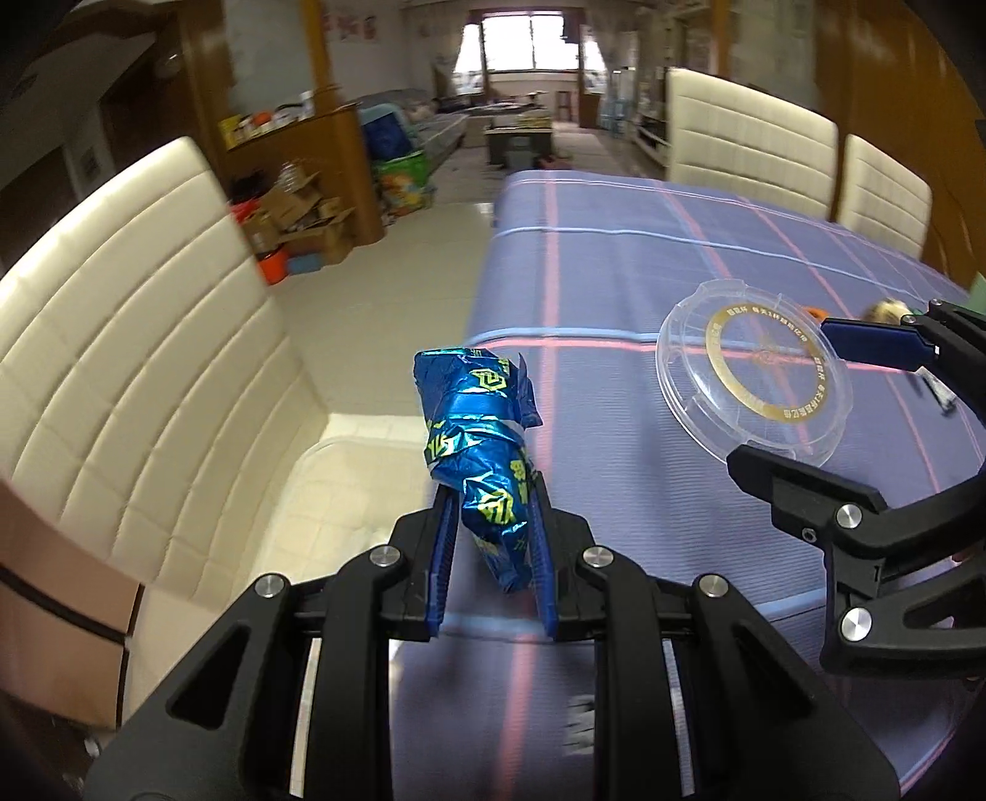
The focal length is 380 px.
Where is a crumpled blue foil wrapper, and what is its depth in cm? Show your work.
Location: (478, 432)
Edges: (431, 476), (530, 463)
Span in the image = sqrt((530 - 431)^2 + (476 - 463)^2) = 100 px
Actual span: about 2.9 cm
Distance = focal length * actual span / span in the image = 380 * 2.9 / 100 = 11.0 cm
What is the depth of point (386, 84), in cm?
343.4
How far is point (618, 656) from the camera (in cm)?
4.9
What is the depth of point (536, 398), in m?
0.21
